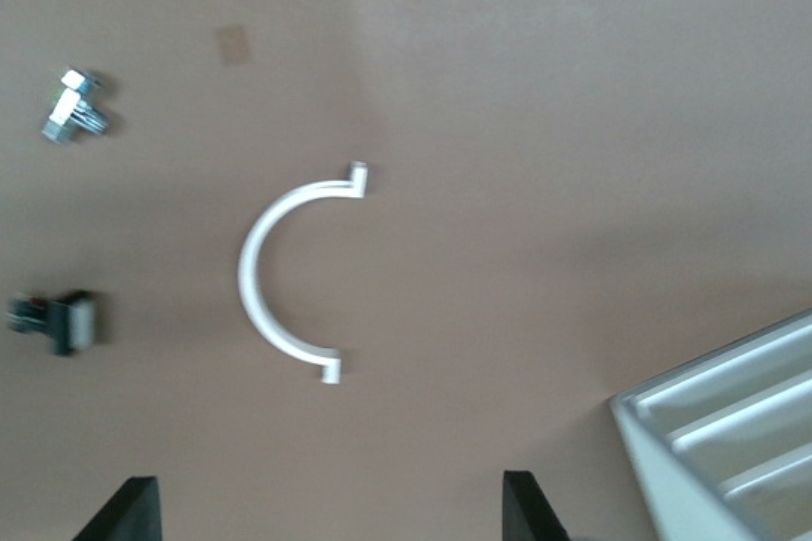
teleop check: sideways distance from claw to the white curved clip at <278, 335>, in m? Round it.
Around 0.07 metres left.
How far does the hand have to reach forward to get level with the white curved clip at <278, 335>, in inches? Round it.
14 inches along the approach axis.
